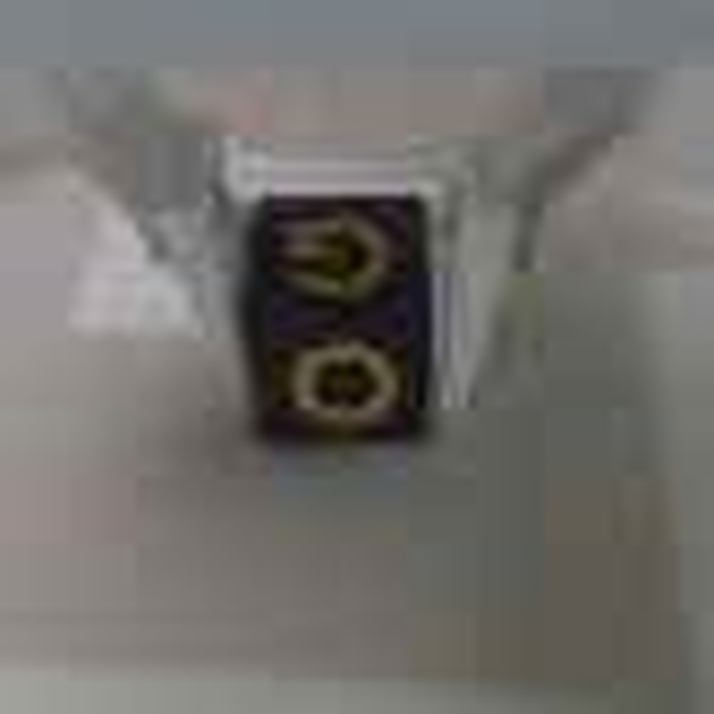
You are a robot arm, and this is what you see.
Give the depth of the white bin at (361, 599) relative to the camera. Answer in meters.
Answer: About 0.156 m.
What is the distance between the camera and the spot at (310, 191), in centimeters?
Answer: The depth is 23.0 cm.
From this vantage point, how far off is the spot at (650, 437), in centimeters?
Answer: I'd estimate 17.9 cm.
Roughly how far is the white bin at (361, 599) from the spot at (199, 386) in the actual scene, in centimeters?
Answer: Roughly 5.9 cm.
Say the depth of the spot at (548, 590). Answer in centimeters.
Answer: Roughly 15.7 cm from the viewpoint.
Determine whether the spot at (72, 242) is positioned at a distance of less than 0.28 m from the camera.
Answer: Yep.
